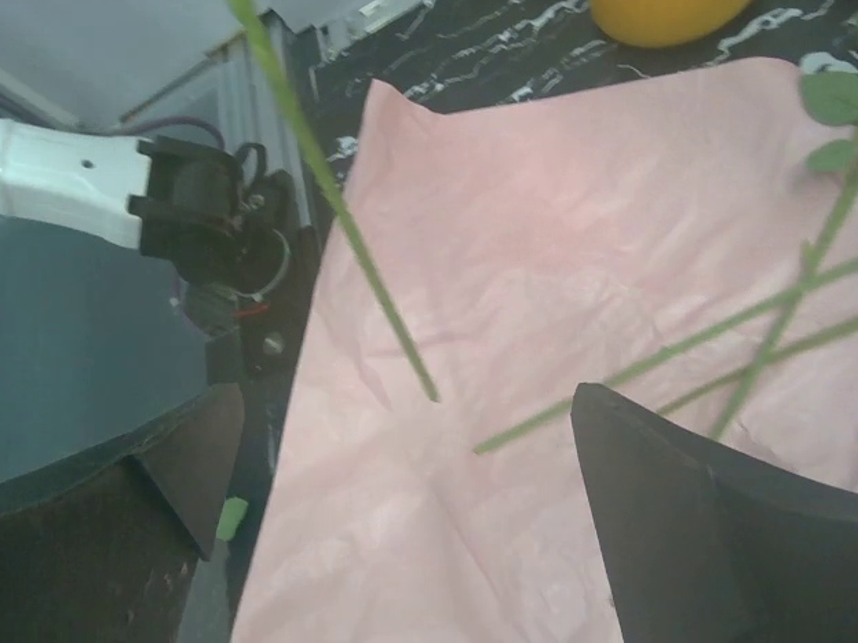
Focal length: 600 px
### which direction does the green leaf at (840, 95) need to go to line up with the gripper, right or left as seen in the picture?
left

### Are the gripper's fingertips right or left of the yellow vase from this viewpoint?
left

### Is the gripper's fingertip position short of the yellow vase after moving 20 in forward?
Nope.

